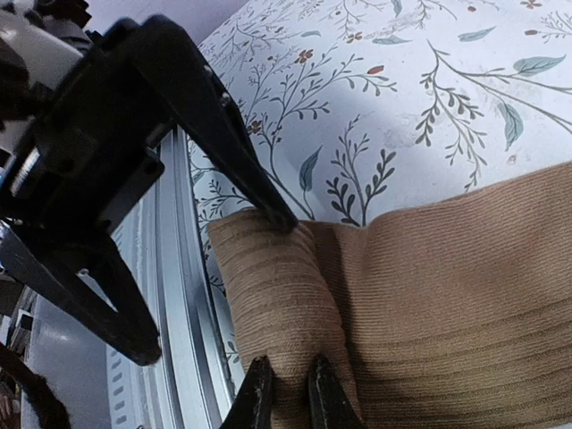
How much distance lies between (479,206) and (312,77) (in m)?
0.16

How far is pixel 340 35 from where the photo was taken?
213 millimetres

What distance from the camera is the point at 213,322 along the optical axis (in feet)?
0.50

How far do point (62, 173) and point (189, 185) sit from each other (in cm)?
13.9

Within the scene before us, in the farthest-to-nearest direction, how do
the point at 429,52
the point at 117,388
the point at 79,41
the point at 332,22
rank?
the point at 332,22 > the point at 117,388 > the point at 429,52 > the point at 79,41

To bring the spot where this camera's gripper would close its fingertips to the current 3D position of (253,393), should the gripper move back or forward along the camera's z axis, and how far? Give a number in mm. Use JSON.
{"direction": "back", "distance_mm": 26}

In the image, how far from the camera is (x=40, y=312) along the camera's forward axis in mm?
405

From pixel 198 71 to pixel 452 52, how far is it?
14.0cm

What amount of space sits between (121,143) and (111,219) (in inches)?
1.71

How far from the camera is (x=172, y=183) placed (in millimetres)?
255

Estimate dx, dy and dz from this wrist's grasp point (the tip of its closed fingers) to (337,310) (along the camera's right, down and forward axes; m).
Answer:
(0.016, -0.018, 0.010)

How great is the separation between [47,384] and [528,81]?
541 mm

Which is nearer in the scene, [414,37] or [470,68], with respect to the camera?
[470,68]

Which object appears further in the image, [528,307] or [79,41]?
[79,41]

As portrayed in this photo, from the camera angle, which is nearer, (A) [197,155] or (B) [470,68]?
(B) [470,68]

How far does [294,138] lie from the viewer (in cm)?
18.2

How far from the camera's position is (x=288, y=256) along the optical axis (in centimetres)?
10.5

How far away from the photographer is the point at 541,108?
96 mm

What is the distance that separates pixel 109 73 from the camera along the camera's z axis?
84 mm

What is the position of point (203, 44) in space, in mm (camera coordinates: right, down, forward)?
(-148, -295, 465)

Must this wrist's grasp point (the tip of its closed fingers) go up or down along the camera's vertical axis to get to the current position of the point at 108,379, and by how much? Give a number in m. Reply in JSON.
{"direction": "down", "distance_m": 0.078}

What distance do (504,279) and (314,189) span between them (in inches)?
3.95

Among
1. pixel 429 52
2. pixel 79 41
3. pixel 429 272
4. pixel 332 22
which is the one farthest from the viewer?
pixel 332 22

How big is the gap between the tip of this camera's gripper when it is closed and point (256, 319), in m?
0.02

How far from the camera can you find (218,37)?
42.9 centimetres

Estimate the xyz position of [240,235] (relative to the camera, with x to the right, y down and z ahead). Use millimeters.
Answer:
(-17, 8, 112)

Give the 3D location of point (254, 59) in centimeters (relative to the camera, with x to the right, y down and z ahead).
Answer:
(-3.4, -15.8, 28.6)
